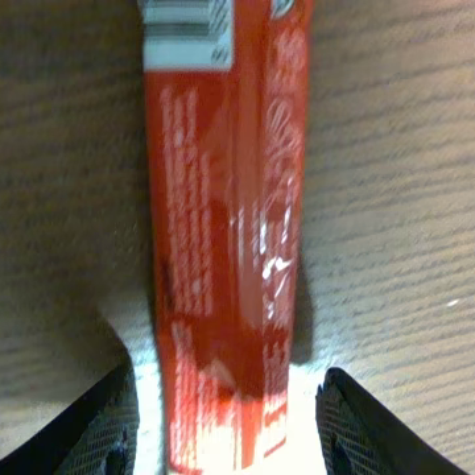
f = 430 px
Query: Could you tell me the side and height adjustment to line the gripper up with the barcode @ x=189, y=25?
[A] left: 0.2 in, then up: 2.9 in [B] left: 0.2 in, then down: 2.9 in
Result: A
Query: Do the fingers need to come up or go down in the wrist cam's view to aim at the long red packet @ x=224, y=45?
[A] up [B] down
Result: A
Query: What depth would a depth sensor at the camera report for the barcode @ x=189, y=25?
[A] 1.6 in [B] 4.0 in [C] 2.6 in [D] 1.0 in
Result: C
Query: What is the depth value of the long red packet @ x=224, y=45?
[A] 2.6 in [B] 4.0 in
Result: A
